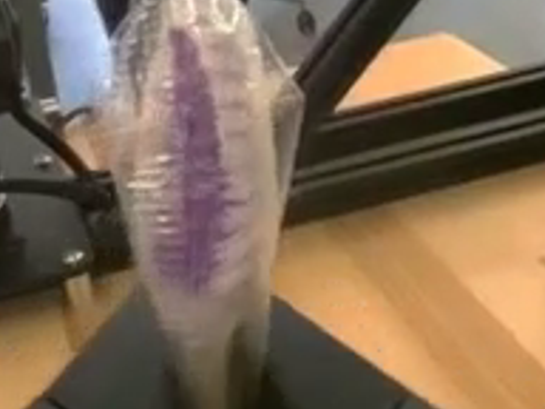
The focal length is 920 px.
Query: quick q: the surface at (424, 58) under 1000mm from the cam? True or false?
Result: true
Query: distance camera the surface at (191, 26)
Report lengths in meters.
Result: Somewhere near 0.084m.
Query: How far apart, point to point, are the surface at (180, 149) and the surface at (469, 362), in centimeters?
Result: Straight line: 32.8cm.
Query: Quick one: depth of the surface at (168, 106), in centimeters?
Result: The surface at (168, 106) sits about 8.2cm away.
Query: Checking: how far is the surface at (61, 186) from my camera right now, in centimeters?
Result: It's roughly 45.5cm from the lens.
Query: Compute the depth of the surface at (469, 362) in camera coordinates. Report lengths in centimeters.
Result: Maybe 39.1cm.
